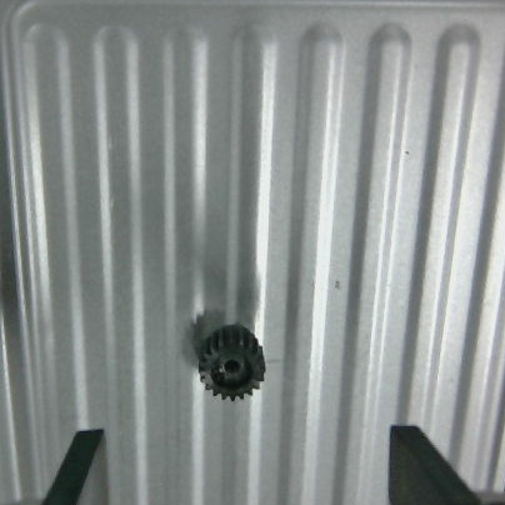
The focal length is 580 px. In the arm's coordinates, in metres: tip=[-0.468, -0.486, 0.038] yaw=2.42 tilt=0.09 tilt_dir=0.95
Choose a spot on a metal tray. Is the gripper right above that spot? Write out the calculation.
Metal tray: at (329, 148)
Where the gripper would land: (238, 402)
Error right in the image: about 0.029 m
Error up in the image: about 0.080 m
Image right, in the arm's axes = (cos(yaw), sin(yaw)) = (cos(2.42), sin(2.42)) = (-0.751, 0.661)
Image up, in the arm's axes = (-sin(yaw), cos(yaw)) = (-0.661, -0.751)
Move = error right * image right + error up * image up = 0.029 * (-0.751, 0.661) + 0.080 * (-0.661, -0.751) = (-0.075, -0.041) m
Target = tip + move = (-0.468, -0.486) + (-0.075, -0.041) = (-0.543, -0.527) m
Distance to move = sqrt((-0.075)^2 + (-0.041)^2) = 0.085 m
Lined up (within 0.02 m)? 0.085 >= 0.02, so no
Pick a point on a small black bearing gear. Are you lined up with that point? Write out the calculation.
Small black bearing gear: at (231, 354)
Where the gripper would land: (238, 402)
Error right in the image: about -0.001 m
Error up in the image: about 0.016 m
Image right, in the arm's axes = (cos(yaw), sin(yaw)) = (cos(2.42), sin(2.42)) = (-0.751, 0.661)
Image up, in the arm's axes = (-sin(yaw), cos(yaw)) = (-0.661, -0.751)
Move = error right * image right + error up * image up = -0.001 * (-0.751, 0.661) + 0.016 * (-0.661, -0.751) = (-0.010, -0.013) m
Target = tip + move = (-0.468, -0.486) + (-0.010, -0.013) = (-0.478, -0.499) m
Distance to move = sqrt((-0.010)^2 + (-0.013)^2) = 0.016 m
Lined up (within 0.02 m)? 0.016 < 0.02, so yes
